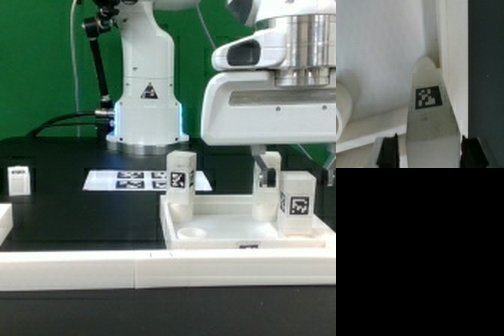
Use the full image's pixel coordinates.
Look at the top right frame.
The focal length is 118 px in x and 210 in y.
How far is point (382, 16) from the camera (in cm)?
14.2
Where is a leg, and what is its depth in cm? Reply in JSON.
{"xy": [427, 97], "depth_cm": 9.4}
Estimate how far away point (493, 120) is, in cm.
18.2
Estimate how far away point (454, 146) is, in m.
0.06
